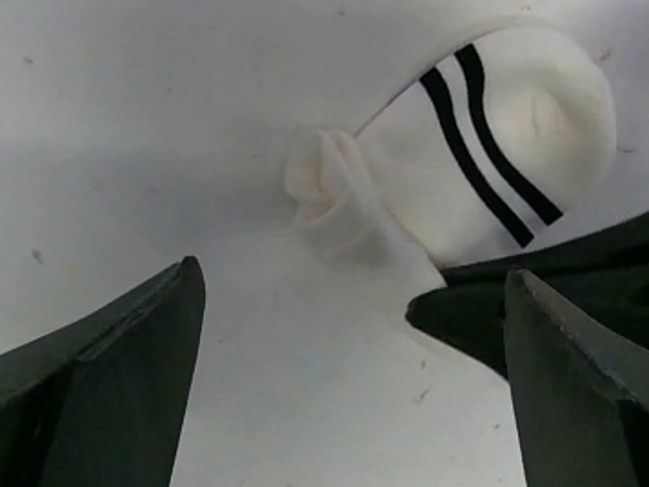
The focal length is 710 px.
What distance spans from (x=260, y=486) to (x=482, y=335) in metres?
0.097

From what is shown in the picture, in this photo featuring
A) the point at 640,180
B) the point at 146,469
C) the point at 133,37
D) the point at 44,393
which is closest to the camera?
the point at 44,393

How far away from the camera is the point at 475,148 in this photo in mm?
238

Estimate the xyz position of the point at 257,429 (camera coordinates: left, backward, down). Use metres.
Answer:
(0.022, -0.247, 0.063)

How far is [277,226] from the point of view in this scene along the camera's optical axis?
220 millimetres

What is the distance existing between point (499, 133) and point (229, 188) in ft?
0.313

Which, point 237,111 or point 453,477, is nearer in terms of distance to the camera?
point 237,111

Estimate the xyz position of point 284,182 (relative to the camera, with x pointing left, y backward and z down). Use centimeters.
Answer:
(1.2, -21.5, -1.8)

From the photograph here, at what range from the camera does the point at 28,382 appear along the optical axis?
0.089 meters

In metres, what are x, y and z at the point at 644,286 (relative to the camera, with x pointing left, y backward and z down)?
(-0.083, -0.179, 0.011)

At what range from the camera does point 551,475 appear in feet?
0.356

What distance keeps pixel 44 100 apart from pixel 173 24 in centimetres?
3.7

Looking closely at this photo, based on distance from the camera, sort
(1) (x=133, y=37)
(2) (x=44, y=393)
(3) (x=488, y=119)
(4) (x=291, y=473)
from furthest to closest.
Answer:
(4) (x=291, y=473) > (3) (x=488, y=119) > (1) (x=133, y=37) > (2) (x=44, y=393)

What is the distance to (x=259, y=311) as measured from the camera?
0.229m

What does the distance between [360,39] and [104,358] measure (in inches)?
5.42

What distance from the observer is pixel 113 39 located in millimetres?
180

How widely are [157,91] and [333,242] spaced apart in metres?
0.074

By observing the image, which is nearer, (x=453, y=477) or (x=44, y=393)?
(x=44, y=393)

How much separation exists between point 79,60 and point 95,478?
114 millimetres

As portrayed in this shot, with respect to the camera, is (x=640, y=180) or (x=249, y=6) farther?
(x=640, y=180)

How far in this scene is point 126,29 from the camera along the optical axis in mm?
180

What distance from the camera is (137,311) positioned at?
0.117 metres

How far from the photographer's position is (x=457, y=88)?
0.744ft
